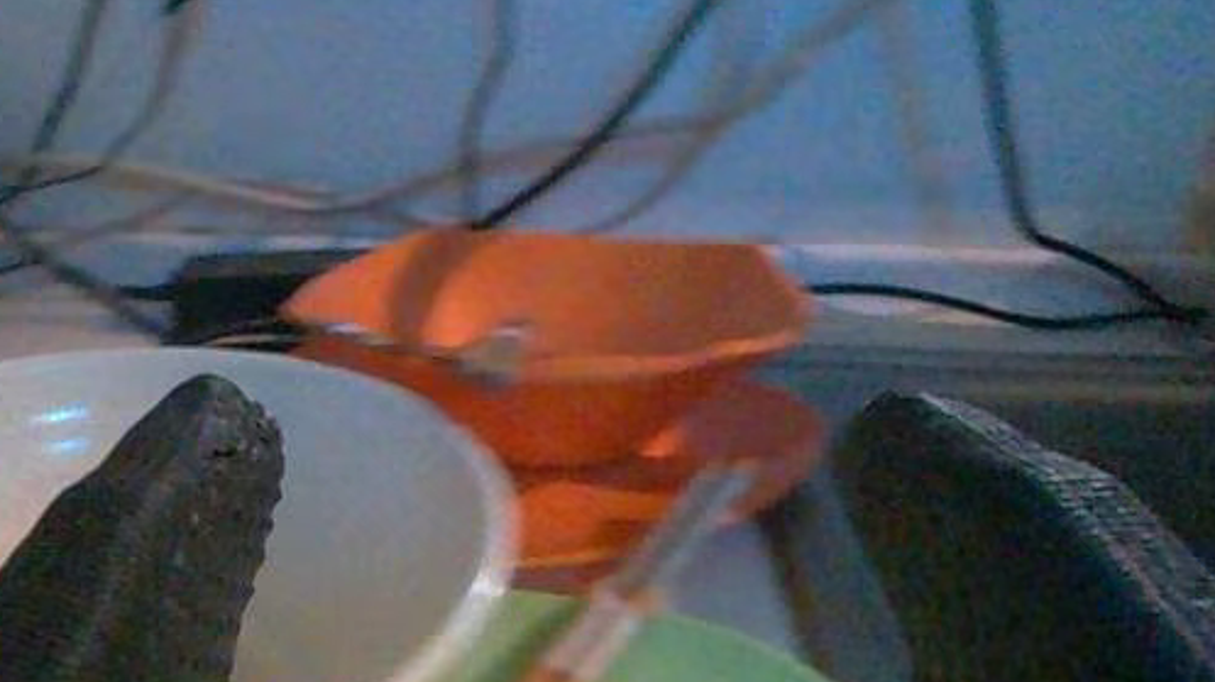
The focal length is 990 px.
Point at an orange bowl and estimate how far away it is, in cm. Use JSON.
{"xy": [426, 287], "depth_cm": 42.9}
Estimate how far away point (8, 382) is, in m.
0.234
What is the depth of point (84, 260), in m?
0.552
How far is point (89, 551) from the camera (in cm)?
6.9
